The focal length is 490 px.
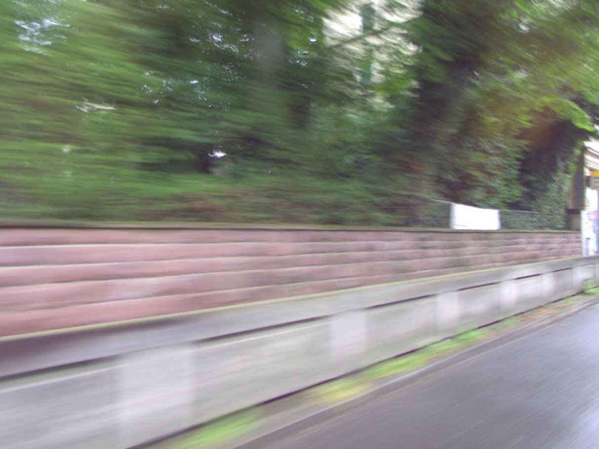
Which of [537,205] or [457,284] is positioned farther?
[537,205]

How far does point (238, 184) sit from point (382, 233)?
3104mm

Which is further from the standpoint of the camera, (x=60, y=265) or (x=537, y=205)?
(x=537, y=205)

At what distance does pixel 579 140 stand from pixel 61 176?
19.5 m

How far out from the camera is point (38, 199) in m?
4.83

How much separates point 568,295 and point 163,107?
8463 millimetres

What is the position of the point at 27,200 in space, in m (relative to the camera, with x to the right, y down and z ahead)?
(-2.79, -0.24, 4.78)

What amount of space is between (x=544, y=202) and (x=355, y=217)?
10817 mm

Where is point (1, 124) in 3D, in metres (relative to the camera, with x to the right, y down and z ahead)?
(-3.12, -1.01, 4.85)

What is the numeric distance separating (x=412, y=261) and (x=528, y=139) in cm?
891

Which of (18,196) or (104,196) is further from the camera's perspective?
(104,196)

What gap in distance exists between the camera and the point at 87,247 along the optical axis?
15.4 feet

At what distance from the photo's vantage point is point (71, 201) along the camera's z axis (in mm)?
5541

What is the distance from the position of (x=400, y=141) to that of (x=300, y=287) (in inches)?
192

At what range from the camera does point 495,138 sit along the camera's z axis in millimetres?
14867

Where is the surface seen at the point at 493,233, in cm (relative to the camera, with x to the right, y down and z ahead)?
(479, 22, 1278)

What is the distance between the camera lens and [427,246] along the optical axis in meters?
10.2

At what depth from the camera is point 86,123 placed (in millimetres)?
5902

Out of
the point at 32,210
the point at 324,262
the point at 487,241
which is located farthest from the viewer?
the point at 487,241

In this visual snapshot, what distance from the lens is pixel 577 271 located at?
10938 millimetres

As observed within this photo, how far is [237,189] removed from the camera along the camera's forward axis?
685 cm

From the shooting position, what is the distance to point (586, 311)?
973 cm

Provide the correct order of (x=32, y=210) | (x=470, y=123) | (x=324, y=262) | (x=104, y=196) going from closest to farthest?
(x=32, y=210)
(x=104, y=196)
(x=324, y=262)
(x=470, y=123)
